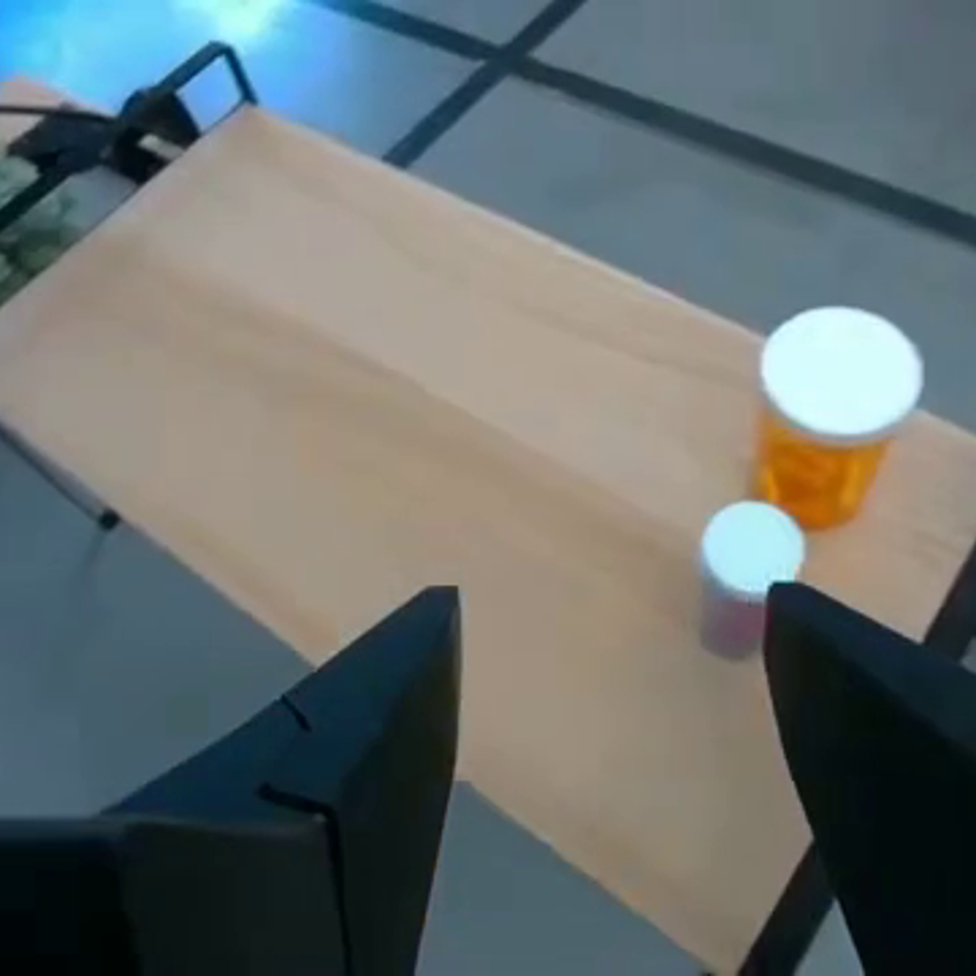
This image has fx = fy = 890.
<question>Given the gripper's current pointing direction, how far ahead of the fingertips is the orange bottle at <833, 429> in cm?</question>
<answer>13.6 centimetres forward.</answer>
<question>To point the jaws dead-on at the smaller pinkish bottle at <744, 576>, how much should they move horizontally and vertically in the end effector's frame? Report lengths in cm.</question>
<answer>It's 4.0 centimetres to the right and 4.6 centimetres down in the gripper's frame.</answer>
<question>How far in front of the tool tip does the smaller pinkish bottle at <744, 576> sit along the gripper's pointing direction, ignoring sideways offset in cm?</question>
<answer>Looks like 10.9 centimetres.</answer>
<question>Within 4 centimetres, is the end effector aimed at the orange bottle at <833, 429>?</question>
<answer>no</answer>
